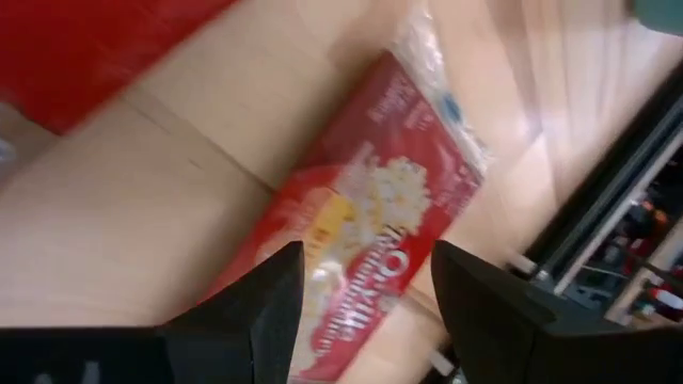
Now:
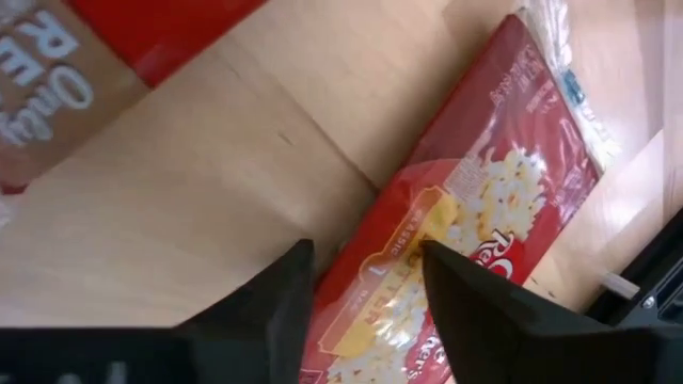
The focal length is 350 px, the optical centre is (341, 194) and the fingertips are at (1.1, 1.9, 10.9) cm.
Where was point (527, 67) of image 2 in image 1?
[402, 91]
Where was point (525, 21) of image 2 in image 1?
[397, 55]
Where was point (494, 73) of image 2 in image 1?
[373, 96]
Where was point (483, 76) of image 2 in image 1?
[363, 99]
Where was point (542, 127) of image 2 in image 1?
[421, 140]
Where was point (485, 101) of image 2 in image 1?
[365, 119]
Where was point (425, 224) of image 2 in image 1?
[319, 220]
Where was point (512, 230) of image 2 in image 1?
[403, 226]
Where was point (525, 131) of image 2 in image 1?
[405, 144]
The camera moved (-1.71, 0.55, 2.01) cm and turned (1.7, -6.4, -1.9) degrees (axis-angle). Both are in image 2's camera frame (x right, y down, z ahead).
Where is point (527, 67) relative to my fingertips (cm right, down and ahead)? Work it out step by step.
Match in image 1: (402, 91)
Lens distortion: small
Corrected for the turn = (402, 91) rotated by (-1.7, 6.4, 1.9) degrees = (446, 102)
Disparity in x = 446 - 527 = -81 px
Pixels from centre = 446 - 341 = 105 px
Depth = (focal length * move right - pixels from centre * move ahead) / disparity = (350 * (-1.71) - 105 * 2.01) / (-81) = (-598.5 - 211.05) / (-81) = -809.55 / (-81) = 10.0 cm
Right of the camera = (x - centre x) * depth / focal length = (527 - 341) * 10.0 / 350 = 5.3 cm
Down from the camera = (y - centre y) * depth / focal length = (67 - 194) * 10.0 / 350 = -3.6 cm
Offset = (right, down, depth) - fingertips = (5.3, -3.6, 10.0) - (1.1, 1.9, 10.9) = (4.2, -5.5, -0.9) cm
Between the fingers? no
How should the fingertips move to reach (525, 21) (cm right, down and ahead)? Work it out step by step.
Match in image 1: (397, 55)
Lens distortion: small
Corrected for the turn = (397, 55) rotated by (-1.7, 6.4, 1.9) degrees = (442, 66)
Disparity in x = 442 - 525 = -83 px
Pixels from centre = 442 - 341 = 101 px
Depth = (focal length * move right - pixels from centre * move ahead) / disparity = (350 * (-1.71) - 101 * 2.01) / (-83) = (-598.5 - 203.01) / (-83) = -801.51 / (-83) = 9.7 cm
Right of the camera = (x - centre x) * depth / focal length = (525 - 341) * 9.7 / 350 = 5.1 cm
Down from the camera = (y - centre y) * depth / focal length = (21 - 194) * 9.7 / 350 = -4.8 cm
Offset = (right, down, depth) - fingertips = (5.1, -4.8, 9.7) - (1.1, 1.9, 10.9) = (4.0, -6.7, -1.2) cm
Between the fingers? no
